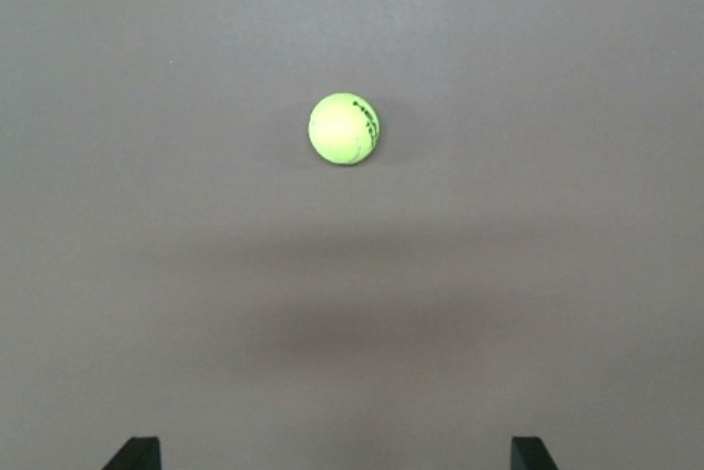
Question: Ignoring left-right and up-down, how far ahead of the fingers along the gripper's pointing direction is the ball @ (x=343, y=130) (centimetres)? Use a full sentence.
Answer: The forward distance from the fingertips along the approach axis to the ball @ (x=343, y=130) is 38.1 cm.

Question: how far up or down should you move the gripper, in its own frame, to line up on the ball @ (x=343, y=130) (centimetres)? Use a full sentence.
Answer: In the gripper frame, the vertical correction needed to align with the ball @ (x=343, y=130) is 11.2 cm up.

